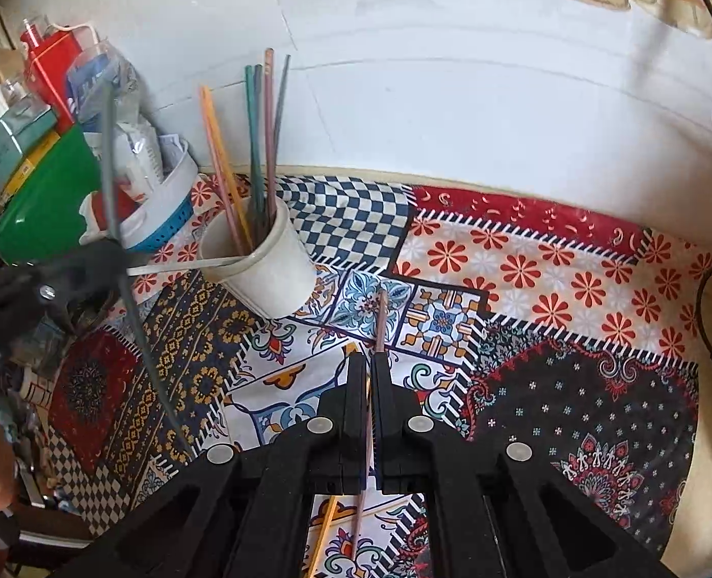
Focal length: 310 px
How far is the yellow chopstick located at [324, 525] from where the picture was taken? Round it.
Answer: ~20 cm
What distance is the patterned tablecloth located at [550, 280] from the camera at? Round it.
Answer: ~26 cm
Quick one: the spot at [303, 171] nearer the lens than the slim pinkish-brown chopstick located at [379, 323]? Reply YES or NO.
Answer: NO
